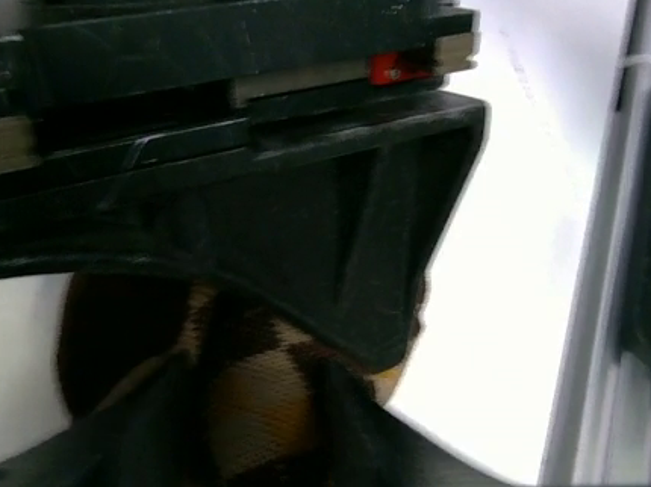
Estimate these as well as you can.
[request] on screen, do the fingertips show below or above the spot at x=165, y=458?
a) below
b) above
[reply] b
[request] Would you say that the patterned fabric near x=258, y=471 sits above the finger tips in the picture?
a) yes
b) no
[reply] b
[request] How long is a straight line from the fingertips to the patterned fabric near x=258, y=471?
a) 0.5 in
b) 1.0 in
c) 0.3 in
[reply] b
